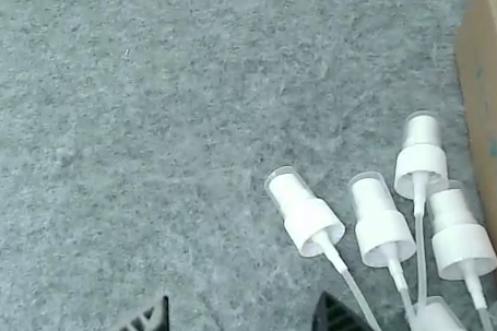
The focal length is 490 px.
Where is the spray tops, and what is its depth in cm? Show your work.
Location: (387, 228)
Endpoints: (356, 226), (403, 215)
Apparent size = sqrt((403 - 356)**2 + (226 - 215)**2) = 48 px
Physical size ~ 1.9 cm
Depth = focal length * physical size / apparent size = 490 * 1.9 / 48 = 19.4 cm
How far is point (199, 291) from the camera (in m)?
0.210
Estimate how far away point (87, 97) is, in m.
0.263
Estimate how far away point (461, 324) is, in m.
0.180
